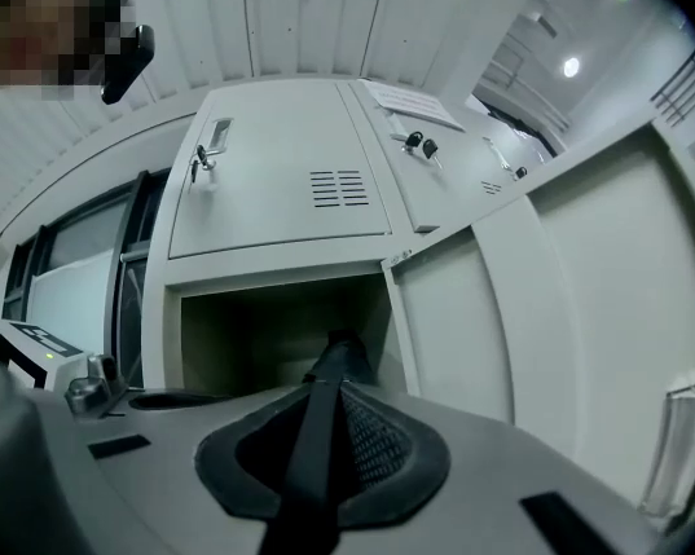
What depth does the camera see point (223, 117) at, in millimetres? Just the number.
253

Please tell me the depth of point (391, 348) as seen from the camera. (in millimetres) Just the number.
262

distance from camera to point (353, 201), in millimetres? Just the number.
231

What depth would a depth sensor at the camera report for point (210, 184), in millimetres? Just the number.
205

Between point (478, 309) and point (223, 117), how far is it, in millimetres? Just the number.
462

